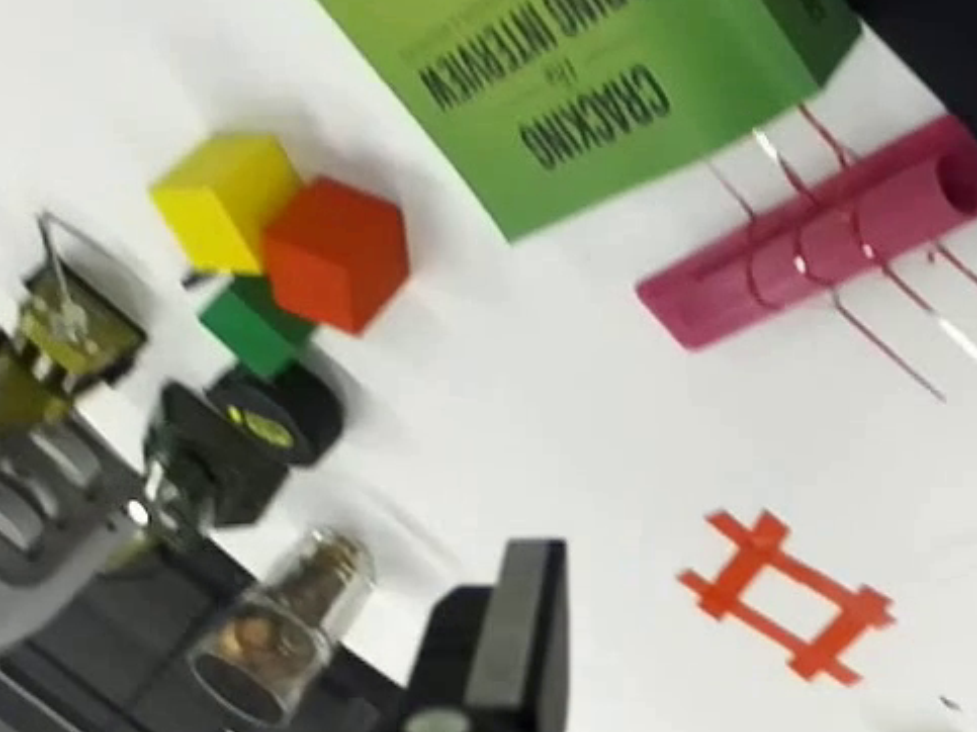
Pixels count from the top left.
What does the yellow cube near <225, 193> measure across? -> approximately 7.0 cm
